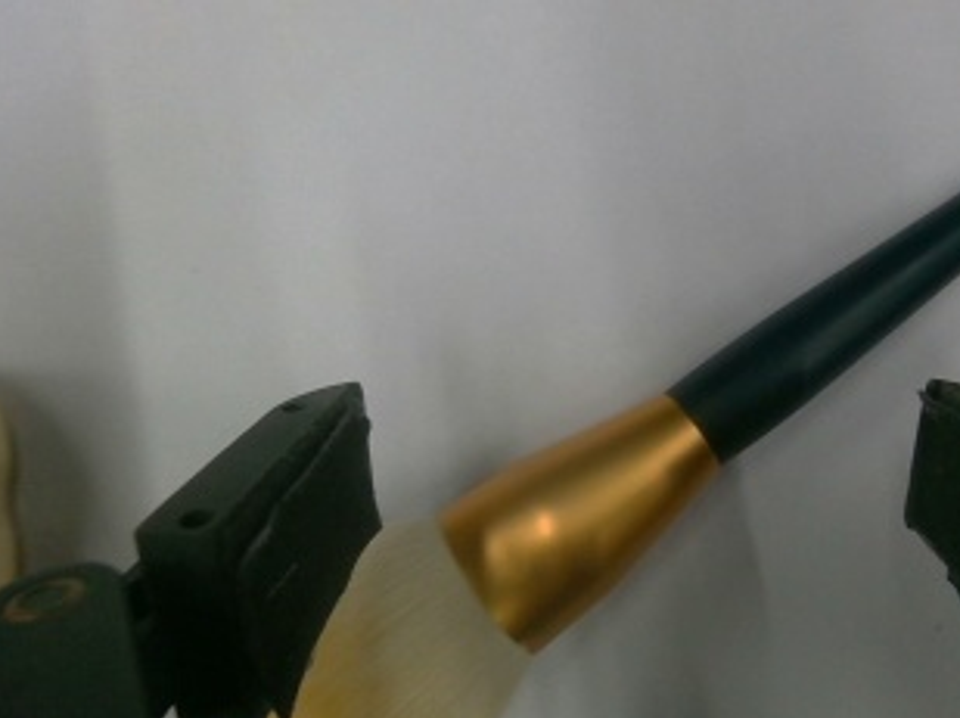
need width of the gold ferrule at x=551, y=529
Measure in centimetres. 2.4 cm
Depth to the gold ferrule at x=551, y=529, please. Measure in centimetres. 11.2 cm
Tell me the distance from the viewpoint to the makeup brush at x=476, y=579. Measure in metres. 0.110 m
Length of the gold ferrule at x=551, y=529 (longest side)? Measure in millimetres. 45 mm
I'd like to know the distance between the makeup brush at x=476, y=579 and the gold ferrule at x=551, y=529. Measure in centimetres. 1.4 cm
